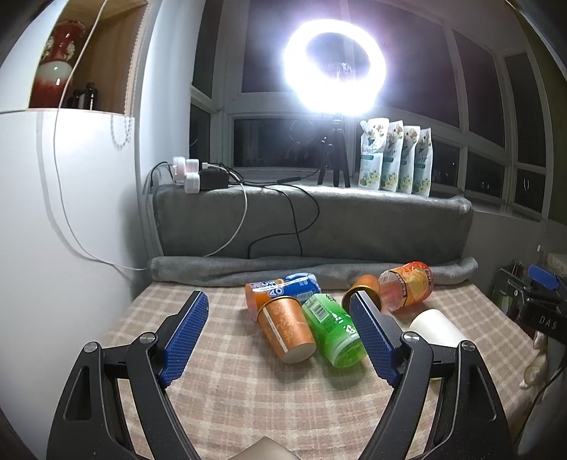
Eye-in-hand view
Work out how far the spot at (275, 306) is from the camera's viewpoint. Roughly 30.1 cm.
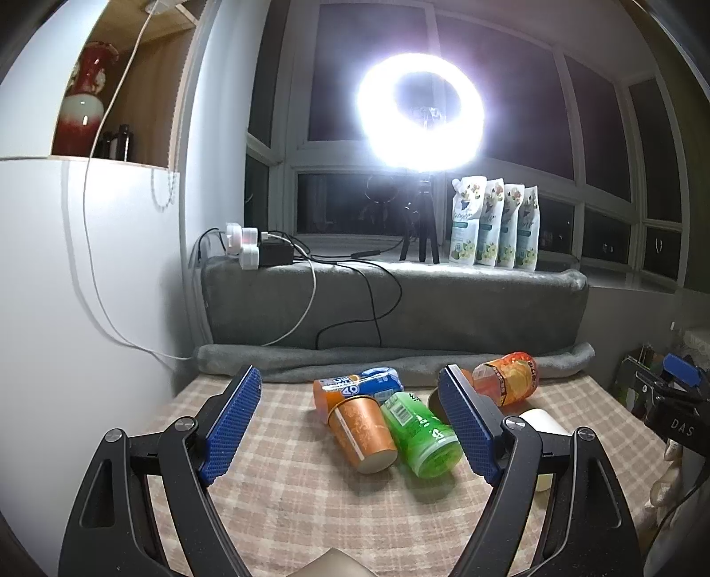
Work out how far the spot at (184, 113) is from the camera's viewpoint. Roughly 38.2 cm.
